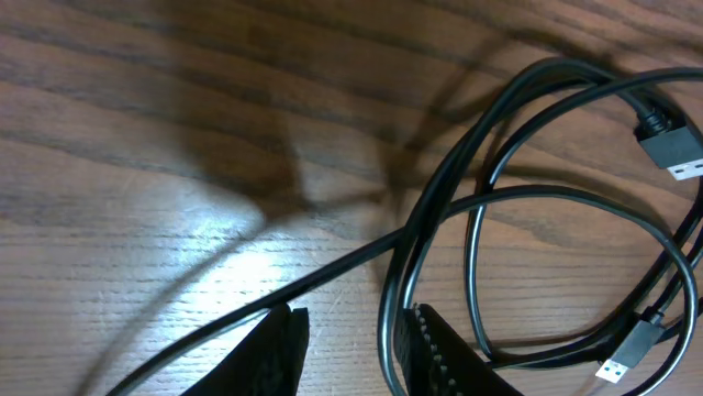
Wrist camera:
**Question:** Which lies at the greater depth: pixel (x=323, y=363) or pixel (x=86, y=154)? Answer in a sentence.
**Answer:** Seen from the camera, of pixel (x=323, y=363) and pixel (x=86, y=154) the further one is pixel (x=323, y=363).

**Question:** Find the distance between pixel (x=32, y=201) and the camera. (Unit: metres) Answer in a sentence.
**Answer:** The depth of pixel (x=32, y=201) is 0.092 m.

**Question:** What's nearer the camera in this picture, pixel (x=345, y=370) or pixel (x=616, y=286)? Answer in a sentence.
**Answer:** Between pixel (x=345, y=370) and pixel (x=616, y=286), the one closer to the camera is pixel (x=345, y=370).

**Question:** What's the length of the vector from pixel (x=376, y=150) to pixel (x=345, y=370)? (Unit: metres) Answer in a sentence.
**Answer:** In the real scene, pixel (x=376, y=150) and pixel (x=345, y=370) are separated by 0.094 m, point to point.

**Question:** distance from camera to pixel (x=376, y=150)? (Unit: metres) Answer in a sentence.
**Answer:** The estimated depth of pixel (x=376, y=150) from the camera is 0.111 m.

